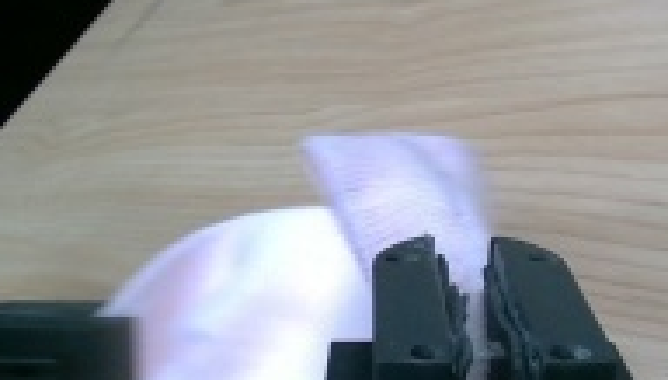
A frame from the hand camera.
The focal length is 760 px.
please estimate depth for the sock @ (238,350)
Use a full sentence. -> The camera sees the sock @ (238,350) at a depth of 7.9 inches.
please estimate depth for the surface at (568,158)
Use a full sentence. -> The camera sees the surface at (568,158) at a depth of 8.9 inches.
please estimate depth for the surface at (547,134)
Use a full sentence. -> The camera sees the surface at (547,134) at a depth of 9.4 inches.
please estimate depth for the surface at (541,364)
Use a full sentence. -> The camera sees the surface at (541,364) at a depth of 3.0 inches.
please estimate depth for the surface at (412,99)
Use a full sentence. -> The camera sees the surface at (412,99) at a depth of 11.6 inches.
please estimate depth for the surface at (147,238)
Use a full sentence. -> The camera sees the surface at (147,238) at a depth of 13.2 inches.
